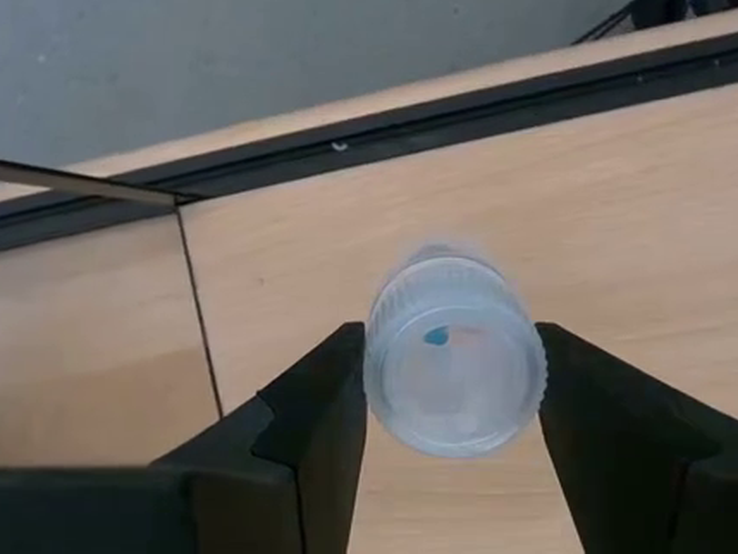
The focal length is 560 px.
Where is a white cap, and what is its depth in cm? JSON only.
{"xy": [453, 362], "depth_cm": 9.0}
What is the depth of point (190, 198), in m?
0.202
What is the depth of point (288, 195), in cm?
19.5
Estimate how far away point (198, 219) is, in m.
0.200
